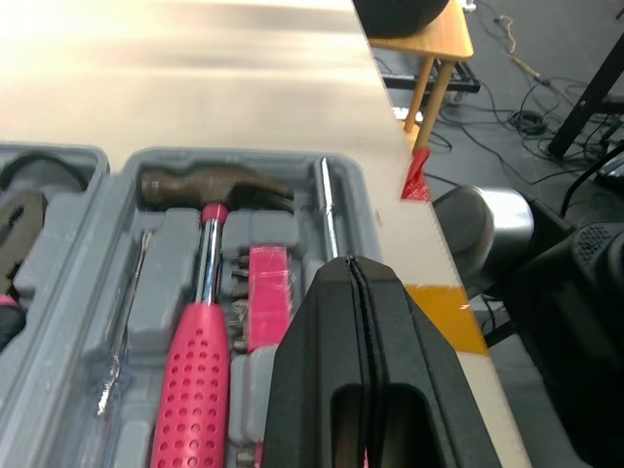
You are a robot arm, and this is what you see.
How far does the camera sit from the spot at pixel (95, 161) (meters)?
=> 0.191 meters
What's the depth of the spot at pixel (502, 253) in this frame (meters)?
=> 0.308 meters
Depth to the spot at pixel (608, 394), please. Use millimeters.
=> 211 millimeters
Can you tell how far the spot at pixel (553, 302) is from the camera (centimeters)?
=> 25.2 centimeters
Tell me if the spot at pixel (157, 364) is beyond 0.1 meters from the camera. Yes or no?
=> Yes
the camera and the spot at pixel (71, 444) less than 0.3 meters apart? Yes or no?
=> Yes
